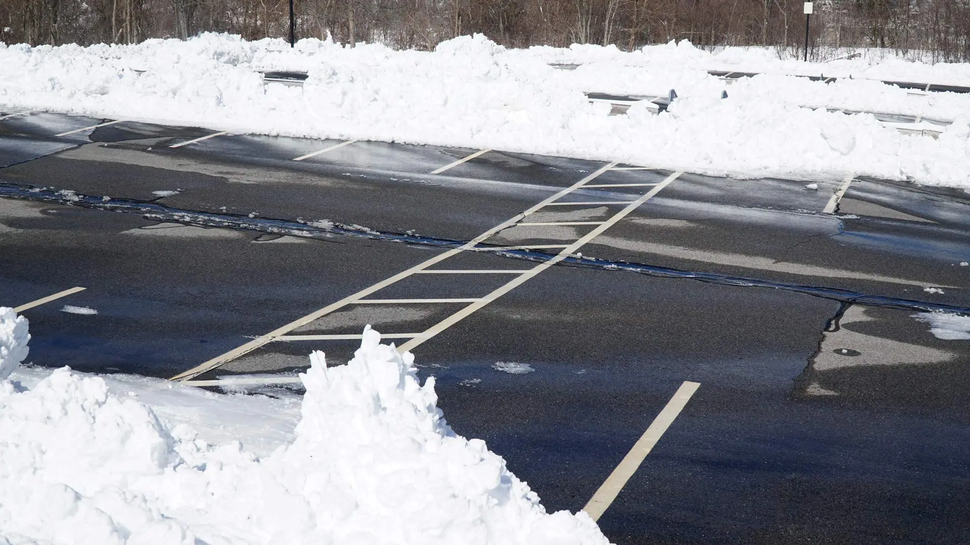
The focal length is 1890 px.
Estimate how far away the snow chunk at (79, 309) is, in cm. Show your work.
Endpoints: (61, 308), (97, 312)
True size ≈ 35.0 cm
Size in the image = √((97 − 61)² + (312 − 308)²) = 36 px
Distance from the camera = focal length × true size / size in the image = 1890 × 35.0 / 36 = 1837.5 cm
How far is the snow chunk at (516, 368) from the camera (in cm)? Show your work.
Endpoints: (492, 365), (534, 370)
True size ≈ 35.6 cm
Size in the image = √((534 − 492)² + (370 − 365)²) = 42 px
Distance from the camera = focal length × true size / size in the image = 1890 × 35.6 / 42 = 1602.0 cm
